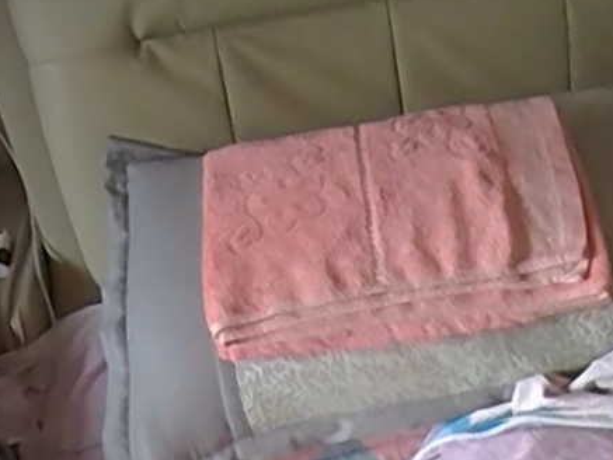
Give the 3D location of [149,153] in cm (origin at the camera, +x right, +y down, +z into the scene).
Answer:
(-18.4, -9.0, 105.9)

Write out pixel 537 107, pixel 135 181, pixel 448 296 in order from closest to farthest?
pixel 448 296 → pixel 537 107 → pixel 135 181

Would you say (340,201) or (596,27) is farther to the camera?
(596,27)

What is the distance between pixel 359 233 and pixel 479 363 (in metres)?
0.160

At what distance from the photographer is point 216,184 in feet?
2.863

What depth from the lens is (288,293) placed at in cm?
77.8

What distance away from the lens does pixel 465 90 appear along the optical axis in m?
1.089

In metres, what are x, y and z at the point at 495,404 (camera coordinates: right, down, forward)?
(0.173, 0.160, 0.799)

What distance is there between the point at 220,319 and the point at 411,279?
16.9 cm

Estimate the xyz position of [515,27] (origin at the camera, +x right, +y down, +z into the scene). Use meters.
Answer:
(0.251, -0.243, 1.058)

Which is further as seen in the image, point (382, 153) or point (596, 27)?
point (596, 27)

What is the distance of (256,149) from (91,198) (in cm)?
46.7

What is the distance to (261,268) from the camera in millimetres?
790

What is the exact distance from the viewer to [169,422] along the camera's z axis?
0.846 m

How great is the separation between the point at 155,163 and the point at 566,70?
0.504m

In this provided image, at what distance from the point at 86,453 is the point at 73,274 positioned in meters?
0.427

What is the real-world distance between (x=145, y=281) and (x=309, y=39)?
35.0 centimetres

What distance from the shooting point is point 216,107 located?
1.132 m

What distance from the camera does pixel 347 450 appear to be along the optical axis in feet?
2.861

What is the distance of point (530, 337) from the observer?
784mm

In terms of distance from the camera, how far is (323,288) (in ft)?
2.543

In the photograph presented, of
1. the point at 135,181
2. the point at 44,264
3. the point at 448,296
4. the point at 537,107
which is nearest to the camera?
the point at 448,296
